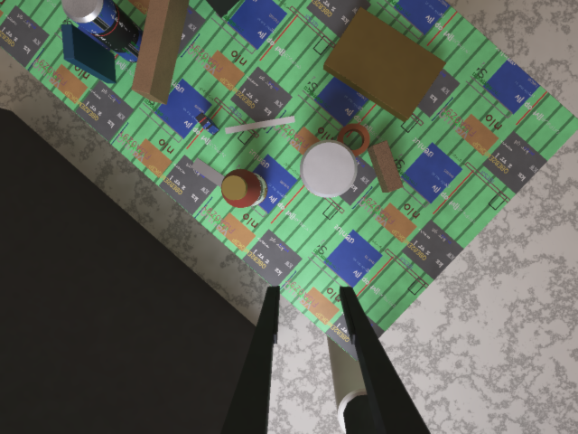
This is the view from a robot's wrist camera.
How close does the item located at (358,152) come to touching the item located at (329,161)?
0.2 inches
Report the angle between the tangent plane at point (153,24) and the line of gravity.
90 degrees
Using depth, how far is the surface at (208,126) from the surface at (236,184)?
5.3 inches
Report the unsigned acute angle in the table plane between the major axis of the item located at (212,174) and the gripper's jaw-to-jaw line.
34 degrees
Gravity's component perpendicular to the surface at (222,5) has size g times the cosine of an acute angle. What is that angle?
90 degrees
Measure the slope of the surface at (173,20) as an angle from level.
90 degrees
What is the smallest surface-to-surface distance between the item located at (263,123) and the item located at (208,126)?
0.4 inches
